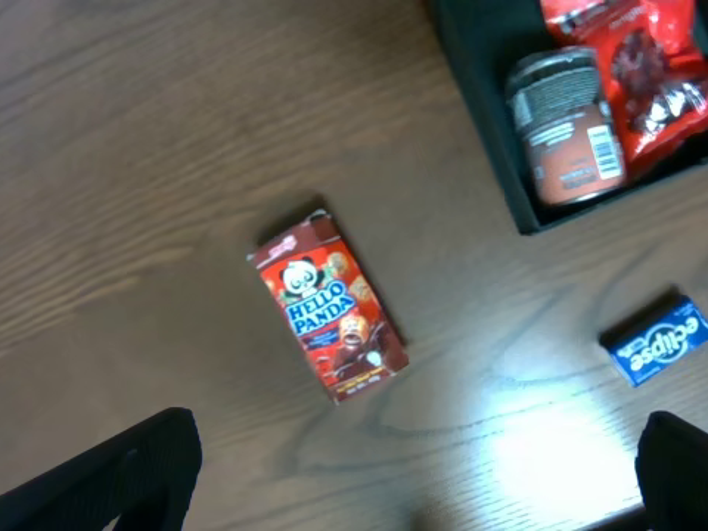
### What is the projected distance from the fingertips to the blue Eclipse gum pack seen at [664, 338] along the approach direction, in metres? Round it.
around 0.24m

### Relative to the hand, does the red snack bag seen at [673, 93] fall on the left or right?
right

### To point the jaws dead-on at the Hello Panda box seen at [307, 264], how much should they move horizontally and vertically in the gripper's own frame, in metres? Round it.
left by 0.08m; down by 0.10m

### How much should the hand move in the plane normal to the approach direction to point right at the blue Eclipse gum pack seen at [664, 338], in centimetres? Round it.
right by 20cm; down by 15cm

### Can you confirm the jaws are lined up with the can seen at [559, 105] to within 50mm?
no

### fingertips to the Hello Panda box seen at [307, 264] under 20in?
yes

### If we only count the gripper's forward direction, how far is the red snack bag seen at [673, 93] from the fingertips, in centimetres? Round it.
around 29cm

